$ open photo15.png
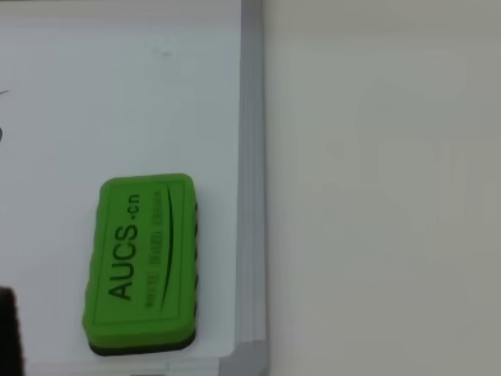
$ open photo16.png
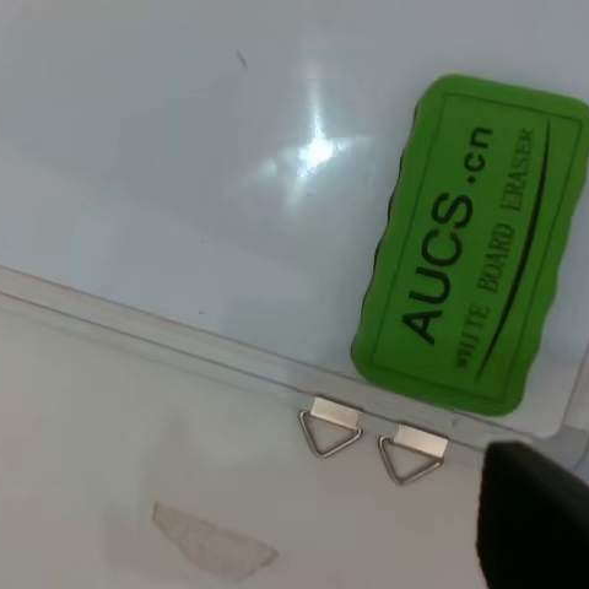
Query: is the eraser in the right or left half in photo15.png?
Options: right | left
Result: left
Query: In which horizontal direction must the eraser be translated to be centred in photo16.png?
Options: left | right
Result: left
